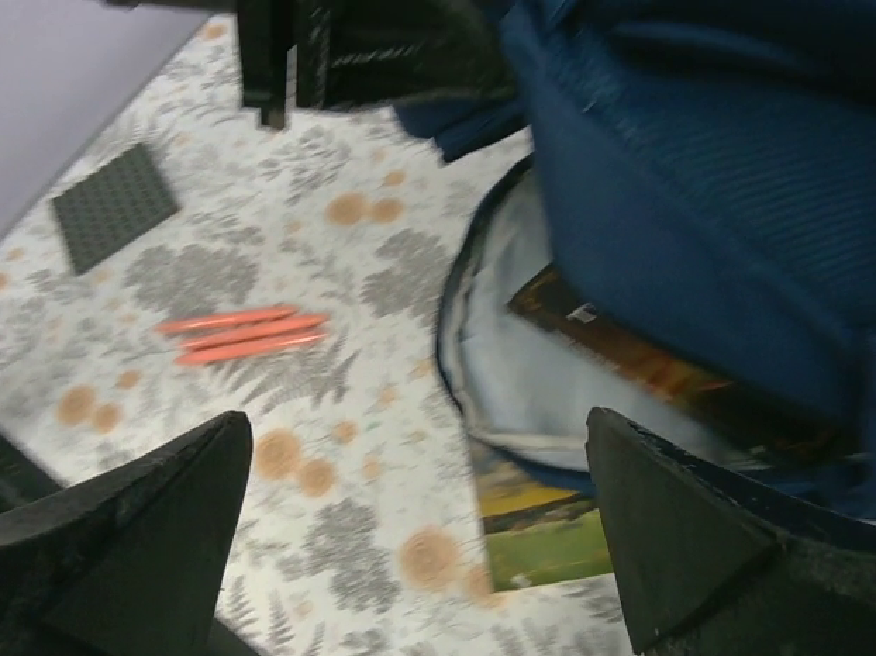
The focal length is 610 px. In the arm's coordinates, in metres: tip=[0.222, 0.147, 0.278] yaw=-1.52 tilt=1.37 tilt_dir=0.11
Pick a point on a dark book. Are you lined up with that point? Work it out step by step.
Dark book: at (780, 435)
Where the gripper would land if lowered vertically: (541, 570)
Error right in the picture ≈ 0.138 m
Error up in the picture ≈ 0.054 m
Picture right, in the arm's axes = (cos(yaw), sin(yaw)) = (cos(-1.52), sin(-1.52)) = (0.051, -0.999)
Picture up, in the arm's axes = (-sin(yaw), cos(yaw)) = (0.999, 0.051)
Move = error right × picture right + error up × picture up = 0.138 × (0.051, -0.999) + 0.054 × (0.999, 0.051) = (0.061, -0.135) m
Goal = tip + move = (0.222, 0.147) + (0.061, -0.135) = (0.283, 0.012) m
Distance to move = √(0.061² + (-0.135)²) = 0.148 m
Lined up (within 0.02 m)? 0.148 ≥ 0.02, so no
